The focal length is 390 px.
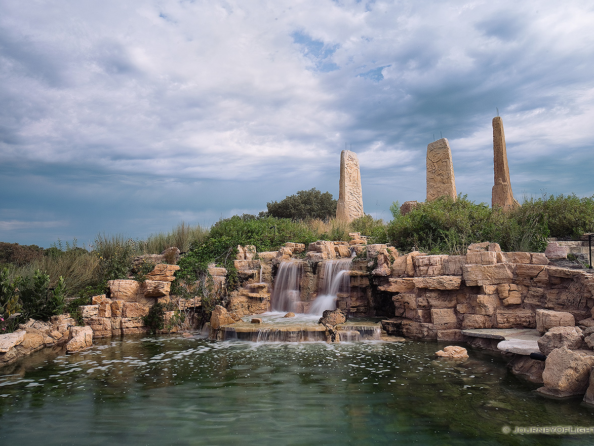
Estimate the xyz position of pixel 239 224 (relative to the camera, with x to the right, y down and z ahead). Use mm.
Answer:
(-2328, 59, 15809)

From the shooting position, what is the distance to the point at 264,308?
11.1m

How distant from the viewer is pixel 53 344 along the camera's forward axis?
8538mm

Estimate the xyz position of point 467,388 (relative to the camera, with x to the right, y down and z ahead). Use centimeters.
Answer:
(224, 218, 508)

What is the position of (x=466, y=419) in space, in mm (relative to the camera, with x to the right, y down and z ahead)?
(1813, 2105, 4138)

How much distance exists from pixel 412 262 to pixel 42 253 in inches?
519

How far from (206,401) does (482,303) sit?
18.8 ft

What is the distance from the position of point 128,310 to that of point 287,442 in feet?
25.1

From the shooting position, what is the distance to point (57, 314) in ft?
29.5

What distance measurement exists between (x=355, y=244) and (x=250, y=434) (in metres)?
10.8

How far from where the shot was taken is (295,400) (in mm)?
4840

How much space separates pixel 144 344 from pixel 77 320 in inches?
86.7

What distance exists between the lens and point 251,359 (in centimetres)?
684

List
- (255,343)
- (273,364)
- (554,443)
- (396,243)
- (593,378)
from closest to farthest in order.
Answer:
(554,443), (593,378), (273,364), (255,343), (396,243)

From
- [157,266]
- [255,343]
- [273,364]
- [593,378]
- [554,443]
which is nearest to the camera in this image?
[554,443]

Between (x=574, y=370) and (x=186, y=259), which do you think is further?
(x=186, y=259)

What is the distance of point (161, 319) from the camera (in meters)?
10.1

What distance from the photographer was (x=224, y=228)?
15.4 metres

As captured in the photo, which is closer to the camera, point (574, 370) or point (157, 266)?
point (574, 370)

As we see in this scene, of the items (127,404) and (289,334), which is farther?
(289,334)

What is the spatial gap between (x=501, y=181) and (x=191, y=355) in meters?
15.8

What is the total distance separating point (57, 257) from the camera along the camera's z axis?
1213cm

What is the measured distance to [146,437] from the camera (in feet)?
12.9
